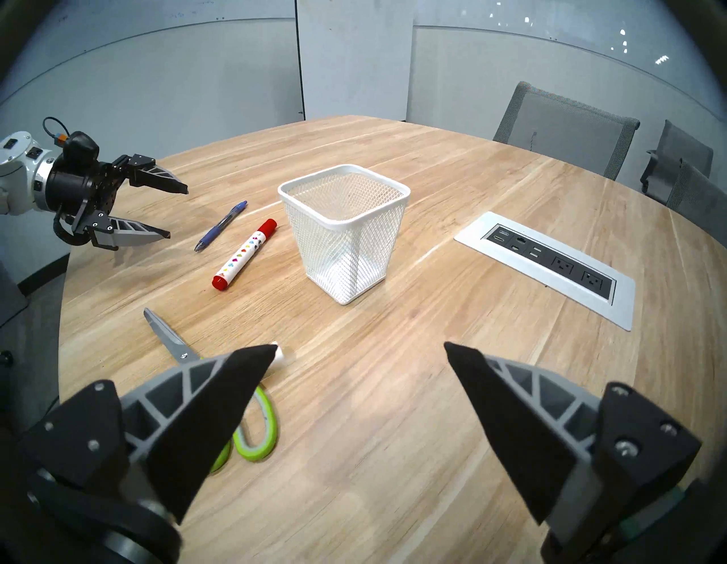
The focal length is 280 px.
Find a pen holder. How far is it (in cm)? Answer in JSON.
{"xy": [344, 210], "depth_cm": 31.4}
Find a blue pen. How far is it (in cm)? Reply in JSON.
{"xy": [240, 206], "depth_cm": 44.2}
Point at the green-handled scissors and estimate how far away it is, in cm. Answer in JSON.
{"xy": [170, 339], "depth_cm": 24.5}
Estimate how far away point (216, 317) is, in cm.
27.8
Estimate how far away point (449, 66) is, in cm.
221.3
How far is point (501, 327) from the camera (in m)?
0.272
